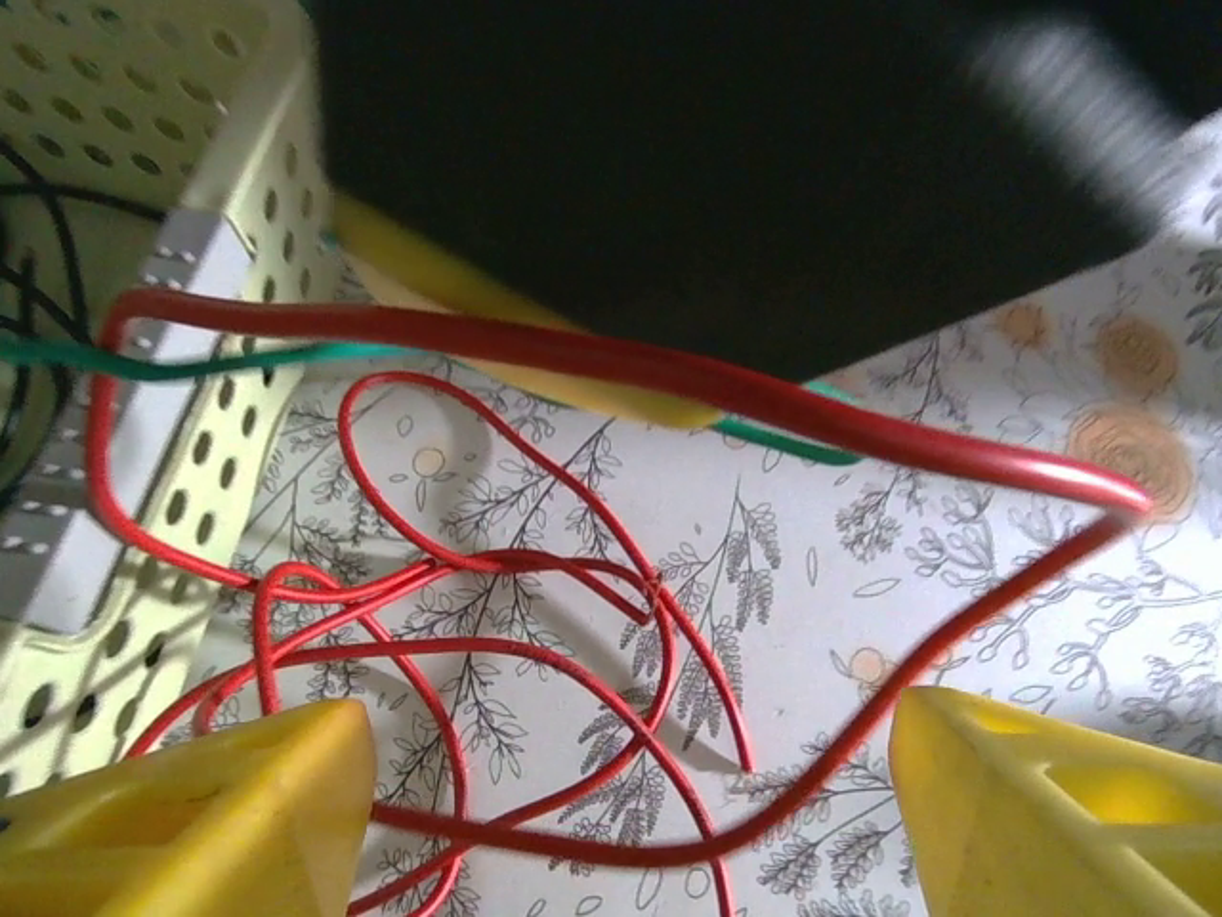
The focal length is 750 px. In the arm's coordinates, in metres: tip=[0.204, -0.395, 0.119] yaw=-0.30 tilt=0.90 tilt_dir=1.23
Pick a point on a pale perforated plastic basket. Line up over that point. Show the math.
Pale perforated plastic basket: pixel (172, 106)
Going straight down, the gripper lands at: (609, 772)
Offset right in the image ≈ -0.118 m
Offset up in the image ≈ 0.162 m
Image right, in the arm's axes = (cos(yaw), sin(yaw)) = (cos(-0.30), sin(-0.30)) = (0.955, -0.296)
Image up, in the arm's axes = (-sin(yaw), cos(yaw)) = (0.296, 0.955)
Move = offset right × image right + offset up × image up = -0.118 × (0.955, -0.296) + 0.162 × (0.296, 0.955) = (-0.065, 0.190) m
Goal = tip + move = (0.204, -0.395) + (-0.065, 0.190) = (0.139, -0.205) m
Distance to move = √((-0.065)² + 0.190²) = 0.201 m
Lined up to begin with (within 0.02 m)? 0.201 ≥ 0.02, so no
